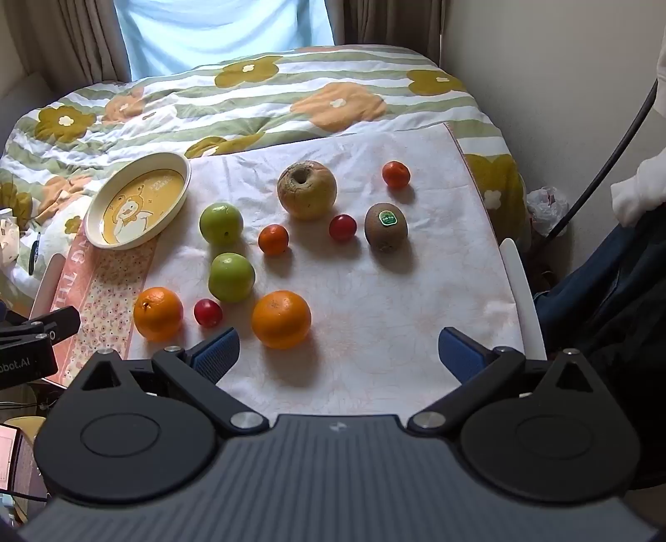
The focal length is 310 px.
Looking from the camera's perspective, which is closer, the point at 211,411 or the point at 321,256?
the point at 211,411

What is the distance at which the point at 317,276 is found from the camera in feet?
1.143

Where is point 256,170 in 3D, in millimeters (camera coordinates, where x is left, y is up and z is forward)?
(122, 132, 448)

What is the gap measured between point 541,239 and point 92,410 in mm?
976

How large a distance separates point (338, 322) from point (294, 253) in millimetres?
101

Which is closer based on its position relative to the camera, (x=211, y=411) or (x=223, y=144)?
(x=211, y=411)

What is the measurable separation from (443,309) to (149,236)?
0.380 meters

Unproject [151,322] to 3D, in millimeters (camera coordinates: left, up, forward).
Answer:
(193, -67, 277)

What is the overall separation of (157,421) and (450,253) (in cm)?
35.6

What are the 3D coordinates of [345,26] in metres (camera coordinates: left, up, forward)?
(-0.043, 1.152, 1.231)

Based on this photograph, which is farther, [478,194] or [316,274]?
[478,194]

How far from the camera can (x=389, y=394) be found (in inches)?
10.75

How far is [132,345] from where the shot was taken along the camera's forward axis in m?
0.302

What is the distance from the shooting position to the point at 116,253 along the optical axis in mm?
376

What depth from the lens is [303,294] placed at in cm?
33.7

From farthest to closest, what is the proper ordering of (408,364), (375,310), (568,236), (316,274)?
(568,236), (316,274), (375,310), (408,364)

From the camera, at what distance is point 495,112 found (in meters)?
0.980

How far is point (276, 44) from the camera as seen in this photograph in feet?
4.404

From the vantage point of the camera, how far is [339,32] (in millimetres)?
1259

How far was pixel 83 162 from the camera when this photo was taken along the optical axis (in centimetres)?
83.2

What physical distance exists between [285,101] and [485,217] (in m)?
0.789

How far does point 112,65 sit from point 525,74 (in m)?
1.924

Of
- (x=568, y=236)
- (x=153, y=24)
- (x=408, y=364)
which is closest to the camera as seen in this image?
(x=408, y=364)
